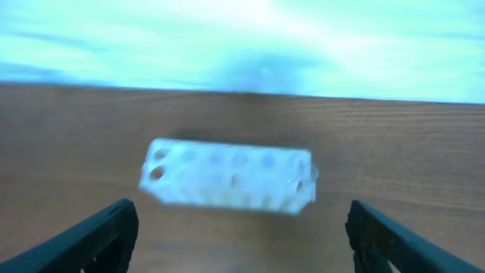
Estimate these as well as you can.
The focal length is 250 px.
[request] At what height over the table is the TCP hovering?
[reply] The tips are 23.4 cm up.
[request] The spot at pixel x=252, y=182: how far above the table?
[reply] It's 9.0 cm up.
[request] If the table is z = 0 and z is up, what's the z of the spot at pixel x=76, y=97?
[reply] It's 0.0 cm up.
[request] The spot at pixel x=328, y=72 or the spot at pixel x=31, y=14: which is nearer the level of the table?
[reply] The spot at pixel x=328, y=72 is lower.
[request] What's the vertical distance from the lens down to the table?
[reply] The camera is at 33.7 cm.
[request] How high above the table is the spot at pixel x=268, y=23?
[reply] Its height is 13.5 cm.
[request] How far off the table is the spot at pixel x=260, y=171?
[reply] It's 9.1 cm up.
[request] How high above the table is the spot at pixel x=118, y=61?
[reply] It's 6.2 cm up.
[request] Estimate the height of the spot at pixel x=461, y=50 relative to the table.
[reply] Its height is 10.3 cm.
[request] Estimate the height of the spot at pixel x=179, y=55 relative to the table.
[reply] Its height is 7.9 cm.
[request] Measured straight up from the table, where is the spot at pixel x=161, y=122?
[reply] It's 0.0 cm up.
